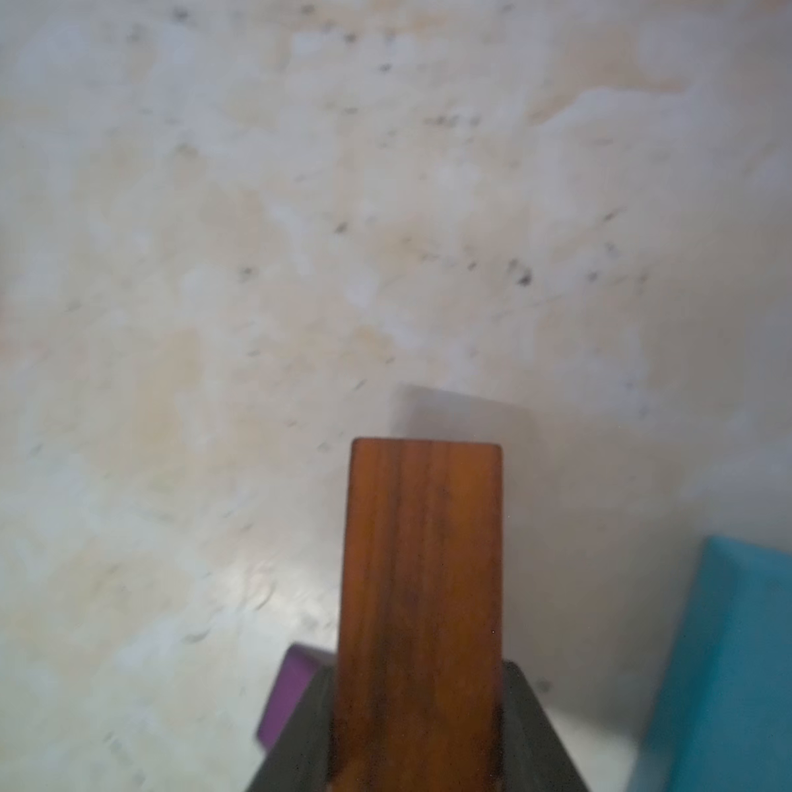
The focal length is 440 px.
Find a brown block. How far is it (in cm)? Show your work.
Pixel: (421, 595)
Opposite edges: (340, 615), (500, 618)
Apparent size = sqrt((500 - 340)**2 + (618 - 615)**2) = 160 px
Real size ~ 2.7 cm
Depth = focal length * real size / apparent size = 440 * 2.7 / 160 = 7.4 cm
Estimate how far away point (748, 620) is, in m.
0.075
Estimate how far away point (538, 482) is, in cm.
9.4
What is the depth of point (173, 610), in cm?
11.6
